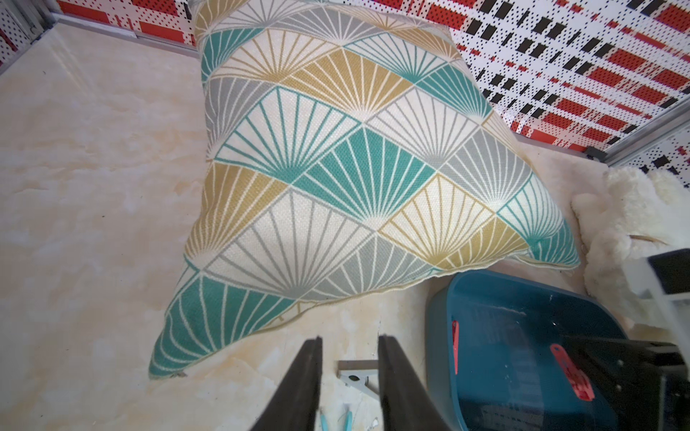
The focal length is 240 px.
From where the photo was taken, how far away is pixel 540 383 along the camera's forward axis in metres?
0.30

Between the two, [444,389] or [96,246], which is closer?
[444,389]

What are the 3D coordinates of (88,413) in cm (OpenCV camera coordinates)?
(-21.5, 15.6, 20.1)

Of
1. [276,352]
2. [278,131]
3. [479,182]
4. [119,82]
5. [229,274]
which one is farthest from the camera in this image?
[119,82]

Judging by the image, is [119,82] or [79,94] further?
[119,82]

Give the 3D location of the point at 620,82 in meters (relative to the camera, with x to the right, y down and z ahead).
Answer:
(0.557, -0.251, 0.492)

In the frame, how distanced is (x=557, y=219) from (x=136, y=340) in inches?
17.48

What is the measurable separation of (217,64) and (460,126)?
9.23 inches

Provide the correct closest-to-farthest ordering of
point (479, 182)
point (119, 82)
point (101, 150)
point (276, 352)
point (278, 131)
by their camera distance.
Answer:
1. point (278, 131)
2. point (479, 182)
3. point (276, 352)
4. point (101, 150)
5. point (119, 82)

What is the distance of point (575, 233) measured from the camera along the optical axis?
46.0cm

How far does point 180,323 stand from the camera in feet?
0.51

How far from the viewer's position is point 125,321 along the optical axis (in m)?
0.23

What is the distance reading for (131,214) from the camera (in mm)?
277

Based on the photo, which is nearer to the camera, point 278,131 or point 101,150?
point 278,131

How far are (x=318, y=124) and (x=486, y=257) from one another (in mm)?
208

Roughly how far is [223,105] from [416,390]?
8.60 inches

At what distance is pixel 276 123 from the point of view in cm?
18.2

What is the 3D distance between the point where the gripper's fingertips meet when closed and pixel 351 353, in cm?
19.7

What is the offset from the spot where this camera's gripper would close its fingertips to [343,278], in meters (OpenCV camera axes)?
(-0.004, -0.002, 0.094)

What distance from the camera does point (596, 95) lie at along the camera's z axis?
0.52 meters

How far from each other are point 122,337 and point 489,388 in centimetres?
39.3

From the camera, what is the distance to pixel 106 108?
0.33 m

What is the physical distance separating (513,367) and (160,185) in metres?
0.49

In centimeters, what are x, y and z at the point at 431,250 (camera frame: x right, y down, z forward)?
(7.3, 3.0, 21.1)

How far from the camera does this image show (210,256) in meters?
0.16

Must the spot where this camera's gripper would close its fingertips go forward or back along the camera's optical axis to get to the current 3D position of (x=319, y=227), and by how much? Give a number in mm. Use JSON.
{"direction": "forward", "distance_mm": 81}

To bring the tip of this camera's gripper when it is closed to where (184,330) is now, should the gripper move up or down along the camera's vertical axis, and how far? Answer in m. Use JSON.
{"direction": "down", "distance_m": 0.021}
